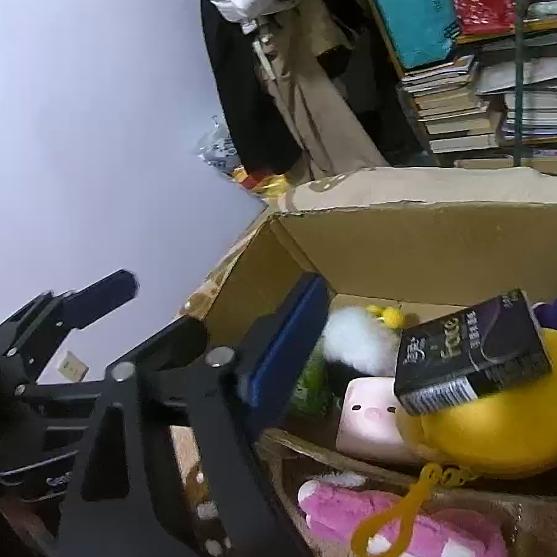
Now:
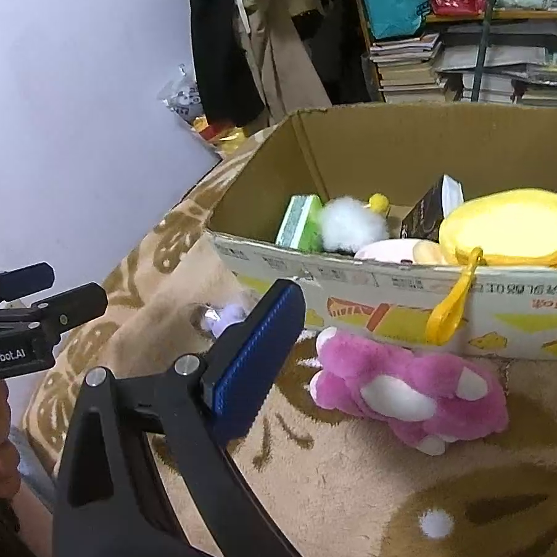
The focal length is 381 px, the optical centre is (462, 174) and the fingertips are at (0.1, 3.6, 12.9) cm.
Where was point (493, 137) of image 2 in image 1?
[500, 239]
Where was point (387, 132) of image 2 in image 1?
[378, 236]
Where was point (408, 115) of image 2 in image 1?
[393, 219]
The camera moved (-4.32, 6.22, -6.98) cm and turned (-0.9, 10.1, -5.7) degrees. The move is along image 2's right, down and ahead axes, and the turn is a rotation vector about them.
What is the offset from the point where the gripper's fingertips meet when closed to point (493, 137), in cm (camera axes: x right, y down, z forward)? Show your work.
In image 1: (500, 239)
Lens distortion: small
Without the rotation = (500, 239) rotated by (0.9, -10.1, 5.7) degrees = (426, 233)
Parallax in y = 233 - 137 = 96 px
Pixels from centre = 233 - 174 = 59 px
Depth = (focal length * move down - pixels from centre * move ahead) / parallax = (381 * 6.22 - 59 * (-6.98)) / 96 = (2369.82 - (-411.82)) / 96 = 2781.64 / 96 = 29.0 cm
Right of the camera = (x - centre x) * depth / focal length = (493 - 462) * 29.0 / 381 = 2.4 cm
Down from the camera = (y - centre y) * depth / focal length = (137 - 174) * 29.0 / 381 = -2.8 cm
From the fingertips = (right, down, depth) - fingertips = (2.4, -2.8, 29.0) - (0.1, 3.6, 12.9) = (2.3, -6.4, 16.1) cm
Between the fingers? no
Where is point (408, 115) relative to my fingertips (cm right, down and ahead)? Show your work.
In image 1: (393, 219)
Lens distortion: small
Without the rotation = (393, 219) rotated by (0.9, -10.1, 5.7) degrees = (317, 204)
Parallax in x = 317 - 408 = -91 px
Pixels from centre = 317 - 462 = -145 px
Depth = (focal length * move right - pixels from centre * move ahead) / parallax = (381 * (-4.32) - (-145) * (-6.98)) / (-91) = (-1645.92 - 1012.1) / (-91) = -2658.02 / (-91) = 29.2 cm
Right of the camera = (x - centre x) * depth / focal length = (408 - 462) * 29.2 / 381 = -4.1 cm
Down from the camera = (y - centre y) * depth / focal length = (115 - 174) * 29.2 / 381 = -4.5 cm
From the fingertips = (right, down, depth) - fingertips = (-4.1, -4.5, 29.2) - (0.1, 3.6, 12.9) = (-4.2, -8.1, 16.3) cm
Between the fingers? no
